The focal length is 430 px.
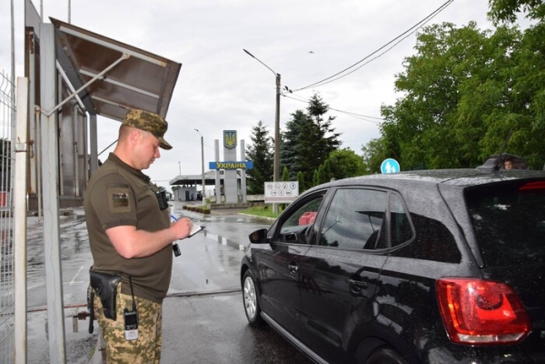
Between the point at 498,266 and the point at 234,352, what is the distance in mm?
2914

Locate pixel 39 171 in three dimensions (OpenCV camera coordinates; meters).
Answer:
(-1.71, -0.08, 3.14)

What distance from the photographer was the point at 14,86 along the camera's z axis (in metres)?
2.96

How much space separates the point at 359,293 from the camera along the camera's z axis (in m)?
2.55

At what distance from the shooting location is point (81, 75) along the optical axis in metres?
4.30

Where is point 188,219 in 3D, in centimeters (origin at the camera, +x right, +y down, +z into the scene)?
(-49, 22, 248)

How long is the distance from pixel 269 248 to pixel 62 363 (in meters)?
1.97

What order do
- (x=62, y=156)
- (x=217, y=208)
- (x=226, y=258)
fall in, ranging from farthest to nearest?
(x=217, y=208), (x=226, y=258), (x=62, y=156)

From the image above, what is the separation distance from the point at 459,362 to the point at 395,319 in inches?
14.9

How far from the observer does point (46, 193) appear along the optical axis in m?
3.04

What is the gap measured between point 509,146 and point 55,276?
473 inches

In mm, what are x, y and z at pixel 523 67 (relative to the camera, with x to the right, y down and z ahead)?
(6786, -3080, 11586)

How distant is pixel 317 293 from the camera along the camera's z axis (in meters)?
3.07

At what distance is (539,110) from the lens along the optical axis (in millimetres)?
8766

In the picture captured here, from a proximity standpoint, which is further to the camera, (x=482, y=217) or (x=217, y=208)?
(x=217, y=208)

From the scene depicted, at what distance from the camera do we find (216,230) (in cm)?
1777

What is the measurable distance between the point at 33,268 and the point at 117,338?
8.58m

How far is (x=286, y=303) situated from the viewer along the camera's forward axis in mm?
3717

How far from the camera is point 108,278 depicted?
2248 millimetres

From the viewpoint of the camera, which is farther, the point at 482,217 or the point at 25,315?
the point at 25,315

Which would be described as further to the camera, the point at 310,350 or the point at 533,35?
the point at 533,35

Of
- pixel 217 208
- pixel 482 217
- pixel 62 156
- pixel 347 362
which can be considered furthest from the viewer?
pixel 217 208

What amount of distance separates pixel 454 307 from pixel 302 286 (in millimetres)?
1497
